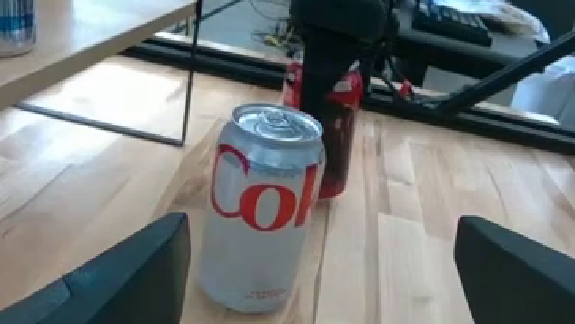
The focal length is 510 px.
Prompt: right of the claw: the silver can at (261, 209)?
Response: nope

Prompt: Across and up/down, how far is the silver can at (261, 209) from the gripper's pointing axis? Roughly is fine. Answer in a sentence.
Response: In the tool frame, pointing the fingers straight at the silver can at (261, 209) calls for a shift of 2 centimetres to the left and 8 centimetres down.

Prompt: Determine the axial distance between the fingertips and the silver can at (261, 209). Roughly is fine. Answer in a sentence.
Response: In the pointing direction, the distance still to close between the jaws and the silver can at (261, 209) is 16 centimetres.

